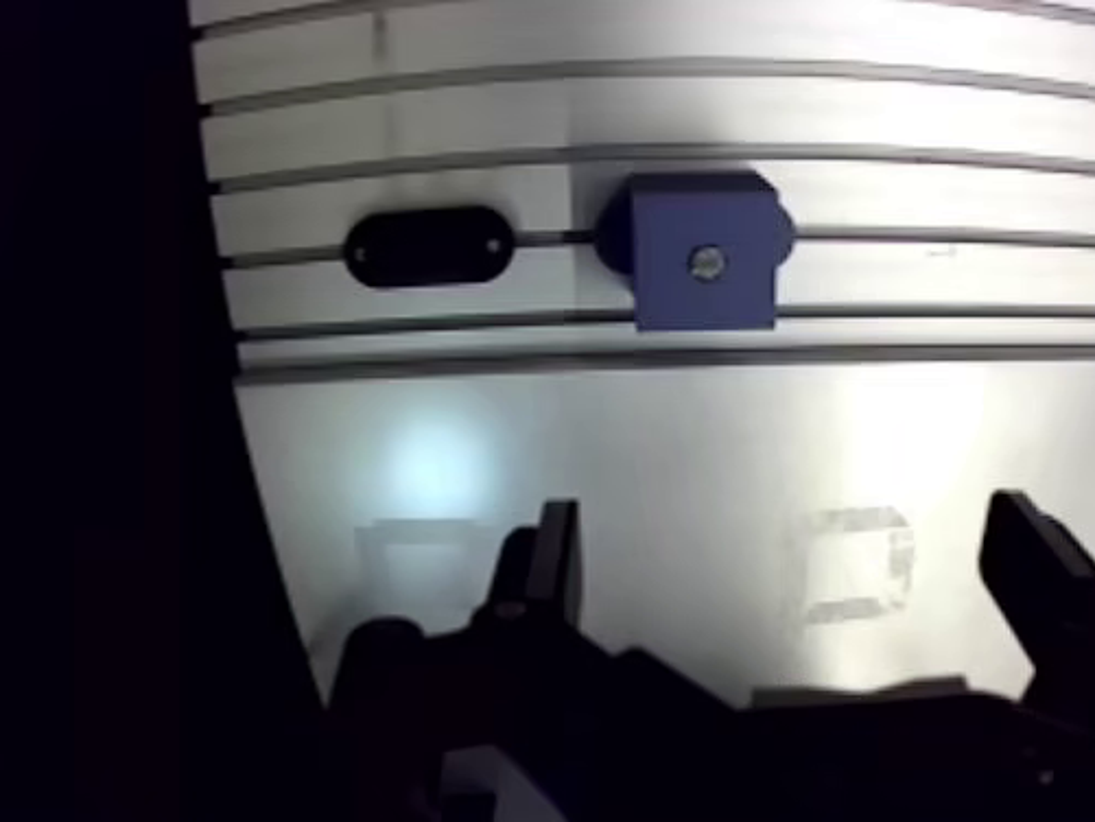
Query: Determine if the black oval fixture sits right or left of the bolt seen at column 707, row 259 in the picture.
[A] left [B] right
Result: [A]
Query: Can you confirm whether the black oval fixture is wider than 2 cm?
[A] Yes [B] No
Result: [A]
